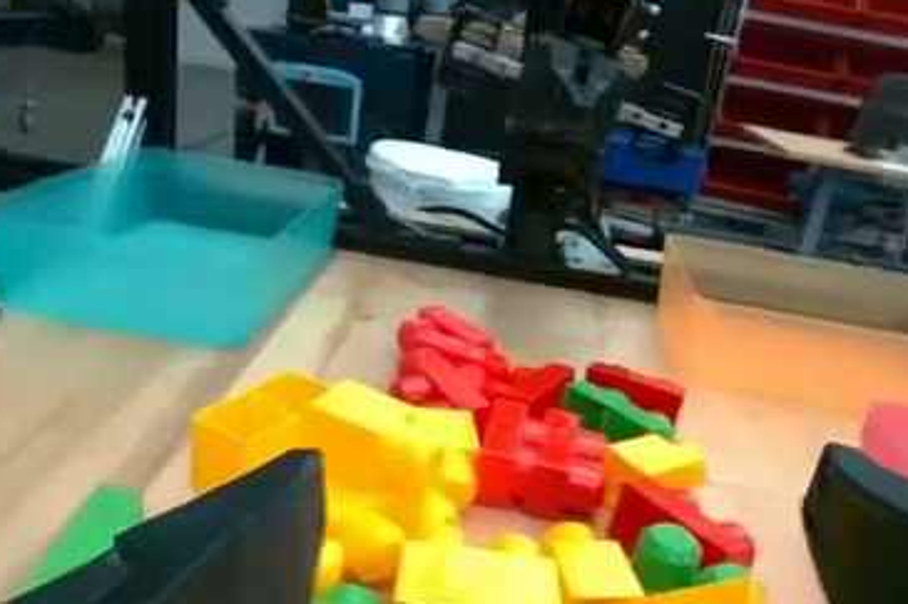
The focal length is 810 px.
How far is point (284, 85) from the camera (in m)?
0.707
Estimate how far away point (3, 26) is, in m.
0.740
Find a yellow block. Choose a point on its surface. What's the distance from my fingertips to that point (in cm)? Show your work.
Where the fingertips would meet: pixel (567, 480), depth ≈ 10.9 cm
Yellow block: pixel (454, 577), depth ≈ 30.9 cm
Ahead = object depth − fingertip depth = 30.9 − 10.9 = 20.0 cm
Right of the fingertips ≈ -2.4 cm
Down from the fingertips ≈ 7.2 cm
Straight-line distance = √(ahead² + right² + down²) = √(20.0² + (-2.4)² + 7.2²) = 21.4 cm
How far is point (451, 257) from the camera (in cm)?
75.0
